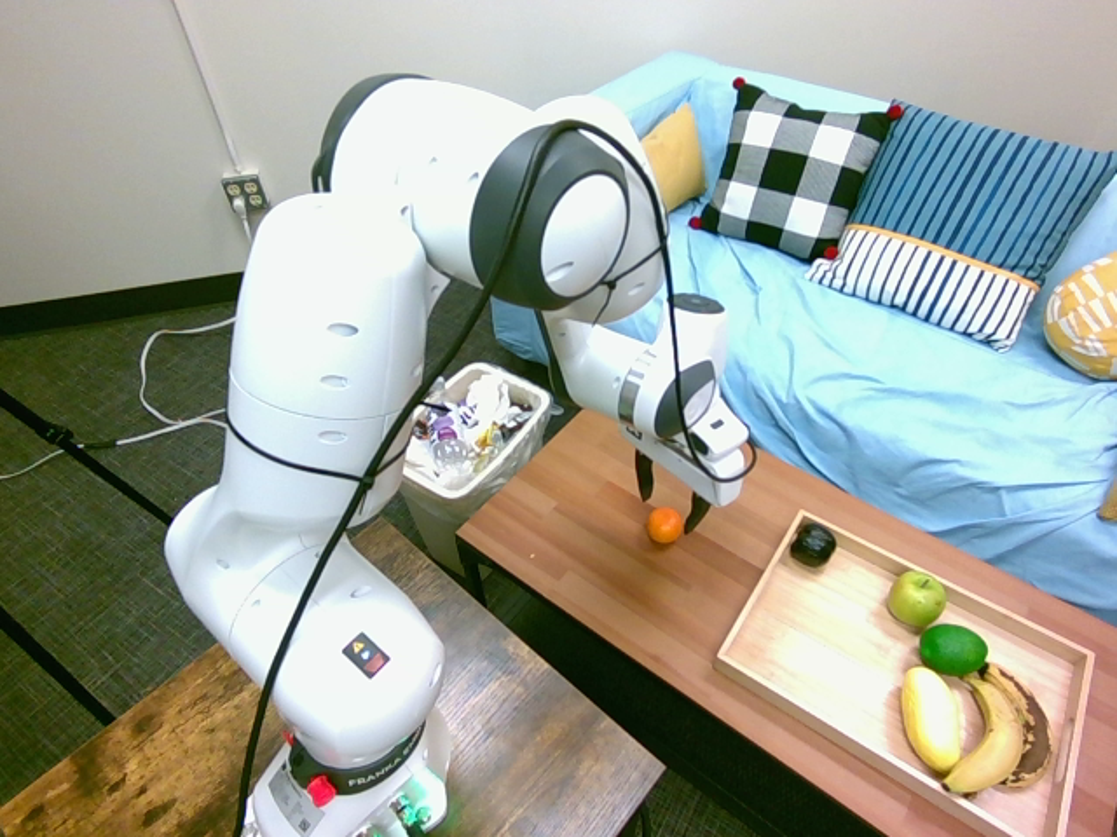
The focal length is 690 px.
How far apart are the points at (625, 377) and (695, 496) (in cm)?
24.8
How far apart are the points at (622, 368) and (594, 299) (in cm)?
20.4
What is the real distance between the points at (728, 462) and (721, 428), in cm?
4.4
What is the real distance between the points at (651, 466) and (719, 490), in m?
0.149
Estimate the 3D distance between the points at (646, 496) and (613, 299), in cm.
51.3
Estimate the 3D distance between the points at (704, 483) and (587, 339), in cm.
25.5
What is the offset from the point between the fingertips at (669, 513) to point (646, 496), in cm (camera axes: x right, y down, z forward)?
-3.1, -2.4, 1.6
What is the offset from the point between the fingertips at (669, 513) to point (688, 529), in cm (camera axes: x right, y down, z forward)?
2.0, 1.6, -4.3
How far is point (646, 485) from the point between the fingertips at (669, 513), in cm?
5.2
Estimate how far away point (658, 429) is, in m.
0.756
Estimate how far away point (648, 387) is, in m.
0.742
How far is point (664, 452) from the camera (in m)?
0.931
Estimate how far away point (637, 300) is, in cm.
57.5
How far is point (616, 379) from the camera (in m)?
0.761
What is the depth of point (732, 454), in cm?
85.6
